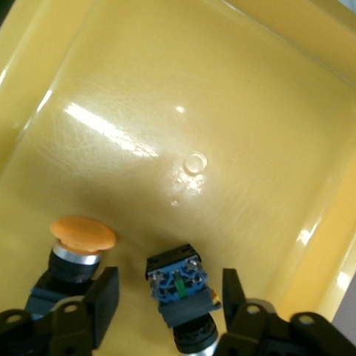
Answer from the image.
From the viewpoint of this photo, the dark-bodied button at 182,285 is eighteen centimetres away.
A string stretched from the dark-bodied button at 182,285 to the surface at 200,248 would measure three centimetres.
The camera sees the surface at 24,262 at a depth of nineteen centimetres.
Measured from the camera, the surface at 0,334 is ten centimetres away.
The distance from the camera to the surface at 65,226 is eighteen centimetres.
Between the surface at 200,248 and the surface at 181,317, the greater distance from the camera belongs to the surface at 200,248.
